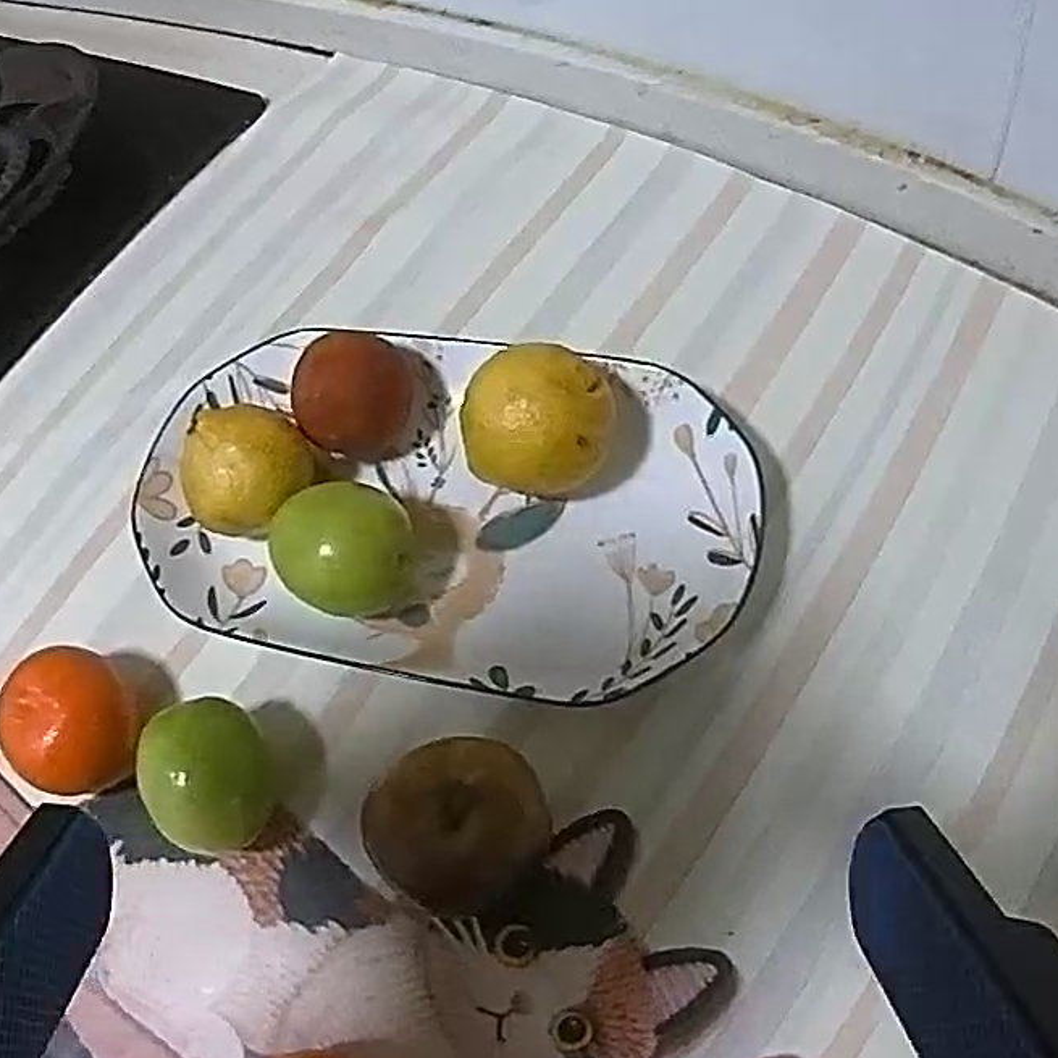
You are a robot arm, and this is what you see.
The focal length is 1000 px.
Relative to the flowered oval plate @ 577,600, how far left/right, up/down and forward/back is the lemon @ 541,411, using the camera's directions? 1.6 cm left, then 7.3 cm up, then 2.2 cm back
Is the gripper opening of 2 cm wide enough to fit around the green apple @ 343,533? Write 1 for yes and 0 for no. 0
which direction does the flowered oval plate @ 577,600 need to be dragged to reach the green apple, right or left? left
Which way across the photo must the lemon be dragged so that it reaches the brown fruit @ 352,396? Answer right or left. left
